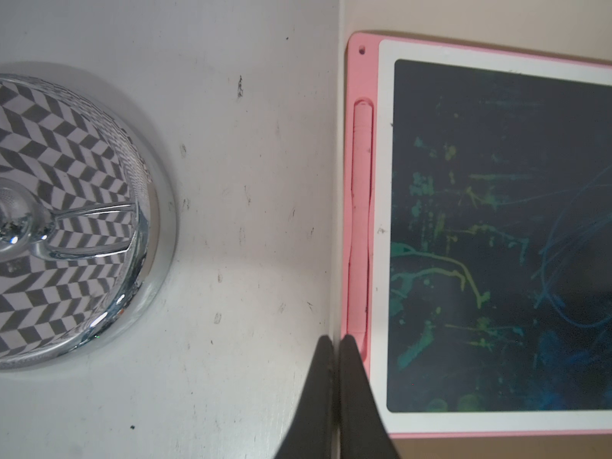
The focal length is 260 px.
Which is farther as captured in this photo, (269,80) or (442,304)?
(269,80)

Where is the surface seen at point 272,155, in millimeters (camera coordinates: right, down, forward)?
(-22, -47, 175)

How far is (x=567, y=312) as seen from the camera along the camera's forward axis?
0.132m

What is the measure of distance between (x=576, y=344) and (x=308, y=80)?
21.8 centimetres

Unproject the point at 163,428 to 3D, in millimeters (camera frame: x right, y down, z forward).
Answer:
(-85, 112, 153)

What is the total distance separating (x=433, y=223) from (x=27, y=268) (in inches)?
8.99

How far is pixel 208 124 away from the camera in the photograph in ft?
0.571

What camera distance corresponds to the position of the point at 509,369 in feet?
0.435

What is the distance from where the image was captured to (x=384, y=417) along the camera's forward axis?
0.125 m

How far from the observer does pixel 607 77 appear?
0.137 m

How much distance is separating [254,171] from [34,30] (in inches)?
6.71

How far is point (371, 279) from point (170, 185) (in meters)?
0.136

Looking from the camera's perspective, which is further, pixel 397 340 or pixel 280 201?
pixel 280 201

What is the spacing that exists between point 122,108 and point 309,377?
196 mm

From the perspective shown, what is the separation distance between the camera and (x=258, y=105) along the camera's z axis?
7.00 inches

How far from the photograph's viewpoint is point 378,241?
0.135 meters

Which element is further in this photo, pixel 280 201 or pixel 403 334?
pixel 280 201

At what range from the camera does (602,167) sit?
133 millimetres

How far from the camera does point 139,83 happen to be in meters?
0.175

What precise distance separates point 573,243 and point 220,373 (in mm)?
208

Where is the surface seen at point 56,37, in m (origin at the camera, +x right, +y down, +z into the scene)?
(-0.166, -0.119, 0.177)
